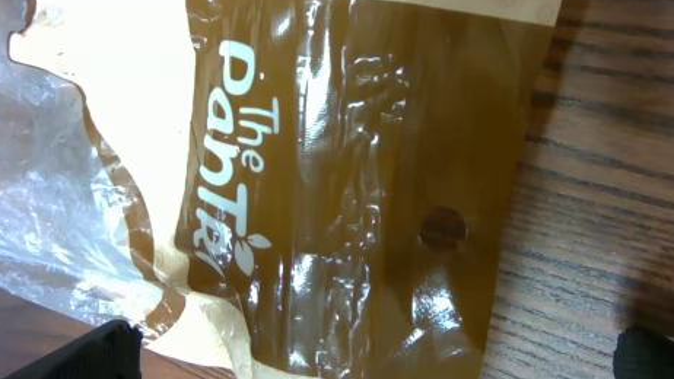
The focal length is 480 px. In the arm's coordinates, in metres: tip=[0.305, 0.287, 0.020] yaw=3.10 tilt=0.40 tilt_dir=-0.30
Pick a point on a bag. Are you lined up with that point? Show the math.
Bag: at (298, 51)
Spot straight below the gripper: (388, 347)
Gap right in the image ≈ -0.011 m
Gap up in the image ≈ 0.058 m
Image right, in the arm's axes = (cos(yaw), sin(yaw)) = (cos(3.10), sin(3.10)) = (-0.999, 0.042)
Image up, in the arm's axes = (-sin(yaw), cos(yaw)) = (-0.042, -0.999)
Move = gap right × image right + gap up × image up = -0.011 × (-0.999, 0.042) + 0.058 × (-0.042, -0.999) = (0.009, -0.058) m
Goal = tip + move = (0.305, 0.287) + (0.009, -0.058) = (0.314, 0.229) m
Length of the move = √(0.009² + (-0.058)²) = 0.059 m
Lined up (within 0.02 m)? 0.059 ≥ 0.02, so no
